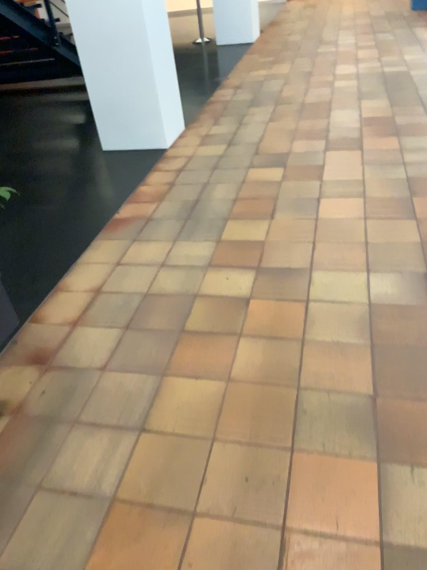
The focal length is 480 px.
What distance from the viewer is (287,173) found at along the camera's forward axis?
320 centimetres

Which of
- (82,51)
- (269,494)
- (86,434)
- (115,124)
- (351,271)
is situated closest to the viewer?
(269,494)

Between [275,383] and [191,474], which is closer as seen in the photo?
[191,474]

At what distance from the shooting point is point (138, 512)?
137 centimetres

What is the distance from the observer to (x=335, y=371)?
1727 millimetres

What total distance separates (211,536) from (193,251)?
1.49 m

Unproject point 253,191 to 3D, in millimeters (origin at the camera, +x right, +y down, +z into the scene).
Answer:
(261, -554, 3041)

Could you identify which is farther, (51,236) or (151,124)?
(151,124)

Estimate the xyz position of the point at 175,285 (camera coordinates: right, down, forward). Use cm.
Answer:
(-18, 3, 229)

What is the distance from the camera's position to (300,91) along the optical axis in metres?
4.89

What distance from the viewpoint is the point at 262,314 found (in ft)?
6.65

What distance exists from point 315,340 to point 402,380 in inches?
13.7

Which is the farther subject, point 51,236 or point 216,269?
point 51,236

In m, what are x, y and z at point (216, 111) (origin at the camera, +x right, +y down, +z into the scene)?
(0.03, -1.63, 4.66)

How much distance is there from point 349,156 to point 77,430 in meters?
2.60

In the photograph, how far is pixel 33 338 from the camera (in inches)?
82.0

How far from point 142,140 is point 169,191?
89 cm

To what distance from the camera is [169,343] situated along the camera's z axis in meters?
1.95

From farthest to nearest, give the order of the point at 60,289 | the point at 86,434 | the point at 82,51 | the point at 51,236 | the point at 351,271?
1. the point at 82,51
2. the point at 51,236
3. the point at 60,289
4. the point at 351,271
5. the point at 86,434

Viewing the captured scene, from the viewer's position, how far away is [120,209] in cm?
306

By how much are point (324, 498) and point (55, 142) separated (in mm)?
4037

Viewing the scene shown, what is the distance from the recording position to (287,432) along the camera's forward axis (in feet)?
5.05

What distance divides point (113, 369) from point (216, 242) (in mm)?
981
